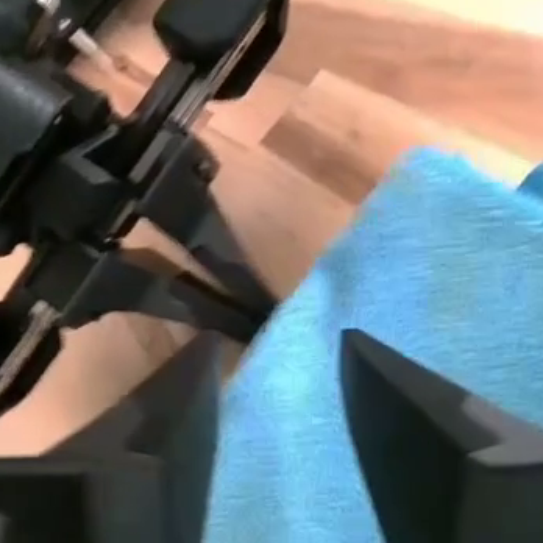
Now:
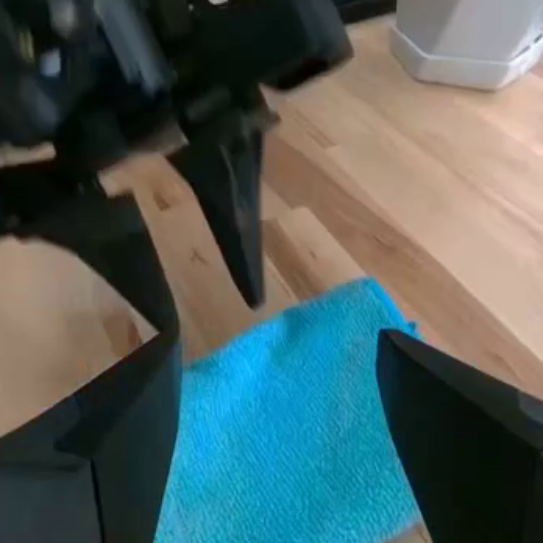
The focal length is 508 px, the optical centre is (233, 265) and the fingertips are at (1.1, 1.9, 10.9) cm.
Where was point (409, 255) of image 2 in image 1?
[500, 56]
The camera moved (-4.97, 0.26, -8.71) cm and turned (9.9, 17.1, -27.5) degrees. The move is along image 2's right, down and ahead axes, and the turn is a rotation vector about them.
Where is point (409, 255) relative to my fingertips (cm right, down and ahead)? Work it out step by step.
Match in image 1: (500, 56)
Lens distortion: small
Without the rotation = (500, 56) rotated by (-9.9, -17.1, 27.5) degrees = (363, 258)
Parallax in x = 363 - 409 = -46 px
Pixels from centre = 363 - 233 = 130 px
Depth = (focal length × move right - pixels from centre × move ahead) / parallax = (508 × (-4.97) - 130 × (-8.71)) / (-46) = (-2524.76 - (-1132.3)) / (-46) = -1392.46 / (-46) = 30.3 cm
Right of the camera = (x - centre x) × depth / focal length = (409 - 233) × 30.3 / 508 = 10.5 cm
Down from the camera = (y - centre y) × depth / focal length = (255 - 265) × 30.3 / 508 = -0.6 cm
Offset = (right, down, depth) - fingertips = (10.5, -0.6, 30.3) - (1.1, 1.9, 10.9) = (9.4, -2.5, 19.4) cm
Would the fingertips close on that exact spot? no
